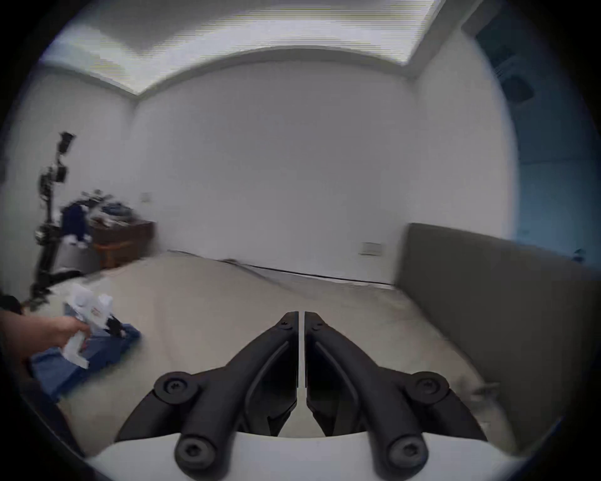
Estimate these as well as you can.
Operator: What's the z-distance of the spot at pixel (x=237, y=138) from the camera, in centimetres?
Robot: 121.8
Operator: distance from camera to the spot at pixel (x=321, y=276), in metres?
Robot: 1.332
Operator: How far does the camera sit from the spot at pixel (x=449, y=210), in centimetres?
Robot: 112.5
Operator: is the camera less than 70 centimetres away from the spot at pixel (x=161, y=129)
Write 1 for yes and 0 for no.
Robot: 0
